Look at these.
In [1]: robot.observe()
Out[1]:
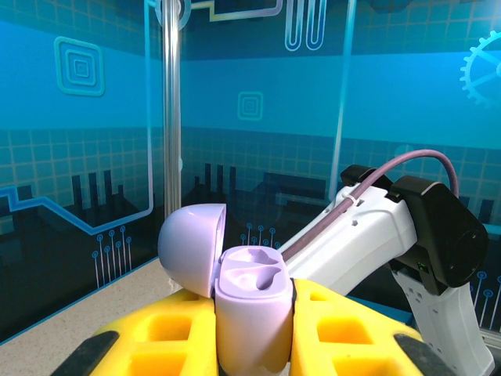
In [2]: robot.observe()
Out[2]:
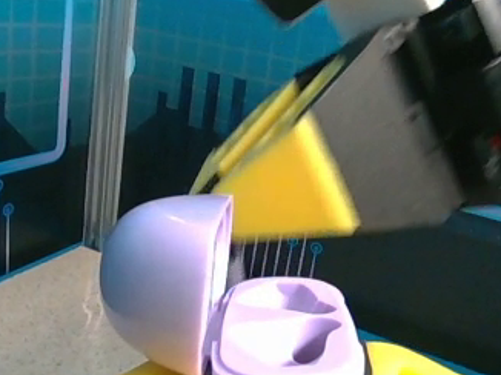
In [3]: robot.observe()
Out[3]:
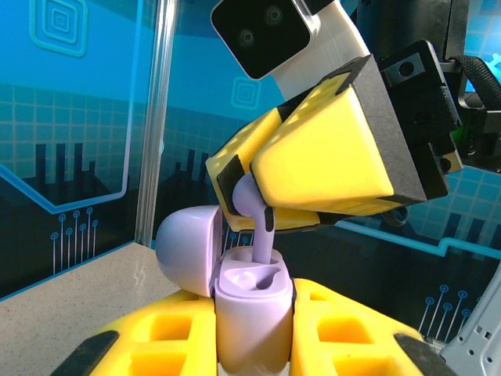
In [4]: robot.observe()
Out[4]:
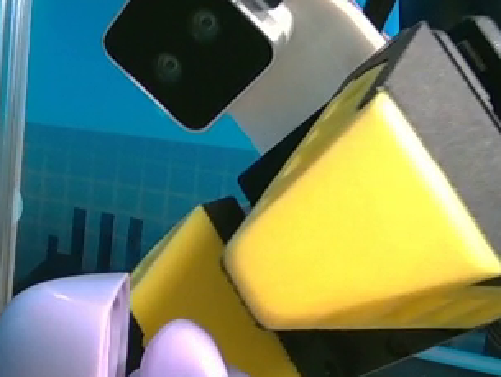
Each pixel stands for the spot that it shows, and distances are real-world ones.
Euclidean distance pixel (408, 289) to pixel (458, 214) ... 1.4 cm
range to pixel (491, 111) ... 14.3 cm
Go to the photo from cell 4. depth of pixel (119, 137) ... 82.6 cm
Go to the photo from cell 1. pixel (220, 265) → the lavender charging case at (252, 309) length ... 1.8 cm
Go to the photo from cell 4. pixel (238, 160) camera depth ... 78.0 cm
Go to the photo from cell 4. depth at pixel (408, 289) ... 9.9 cm
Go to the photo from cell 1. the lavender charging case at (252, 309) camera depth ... 6.9 cm
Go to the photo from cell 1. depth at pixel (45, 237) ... 65.3 cm
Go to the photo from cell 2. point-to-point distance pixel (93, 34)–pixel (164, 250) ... 86.0 cm
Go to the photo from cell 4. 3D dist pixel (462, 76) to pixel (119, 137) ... 72.7 cm
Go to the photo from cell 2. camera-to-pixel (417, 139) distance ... 17.7 cm
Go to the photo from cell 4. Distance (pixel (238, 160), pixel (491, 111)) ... 64.1 cm
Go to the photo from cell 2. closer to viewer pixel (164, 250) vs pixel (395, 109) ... pixel (164, 250)
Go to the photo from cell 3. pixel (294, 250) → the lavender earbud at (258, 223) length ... 72.1 cm
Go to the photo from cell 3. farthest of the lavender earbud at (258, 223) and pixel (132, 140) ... pixel (132, 140)
